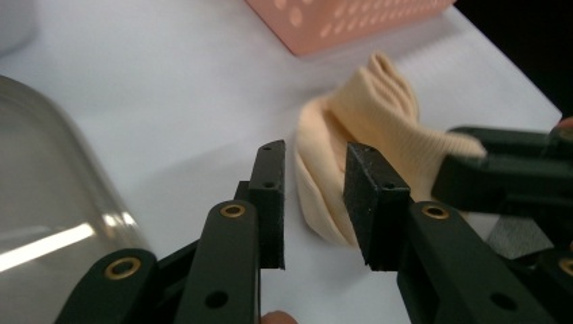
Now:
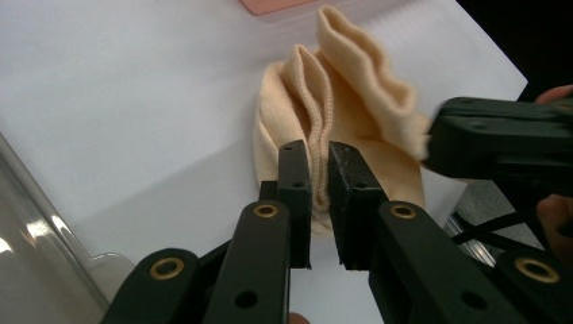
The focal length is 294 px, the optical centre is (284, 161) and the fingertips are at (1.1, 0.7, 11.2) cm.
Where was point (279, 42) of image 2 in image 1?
[316, 80]
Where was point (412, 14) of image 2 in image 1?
[442, 50]
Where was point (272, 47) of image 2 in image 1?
[310, 85]
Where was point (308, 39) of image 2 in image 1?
[344, 77]
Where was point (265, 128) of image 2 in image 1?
[301, 160]
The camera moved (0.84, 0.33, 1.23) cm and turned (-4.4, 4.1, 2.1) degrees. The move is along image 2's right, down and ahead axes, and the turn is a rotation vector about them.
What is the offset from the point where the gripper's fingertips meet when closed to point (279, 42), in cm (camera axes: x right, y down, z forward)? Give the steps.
Match in image 1: (316, 80)
Lens distortion: small
With the camera's turn undone = (316, 80) rotated by (4.4, -4.1, -2.1) degrees = (292, 55)
Parallax in x = 292 − 279 = 13 px
Pixels from centre = 292 − 284 = 8 px
Depth = (focal length × move right − pixels from centre × move ahead) / parallax = (294 × 0.84 − 8 × 1.23) / 13 = (246.96 − 9.84) / 13 = 237.12 / 13 = 18.2 cm
Right of the camera = (x − centre x) × depth / focal length = (279 − 284) × 18.2 / 294 = -0.3 cm
Down from the camera = (y − centre y) × depth / focal length = (42 − 161) × 18.2 / 294 = -7.4 cm
Offset = (right, down, depth) − fingertips = (-0.3, -7.4, 18.2) − (1.1, 0.7, 11.2) = (-1.4, -8.1, 7.0) cm
Would closing now pinch that exact spot? no
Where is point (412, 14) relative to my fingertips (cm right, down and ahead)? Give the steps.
Match in image 1: (442, 50)
Lens distortion: small
With the camera's turn undone = (442, 50) rotated by (4.4, -4.1, -2.1) degrees = (416, 22)
Parallax in y = 22 − 14 = 8 px, too small to triangulate
Depth ≈ 29.2 cm
Right of the camera ≈ 12.9 cm
Down from the camera ≈ -14.8 cm
Offset = (right, down, depth) − fingertips = (12.9, -14.8, 29.2) − (1.1, 0.7, 11.2) = (11.8, -15.5, 18.0) cm
Would closing now pinch that exact spot? no
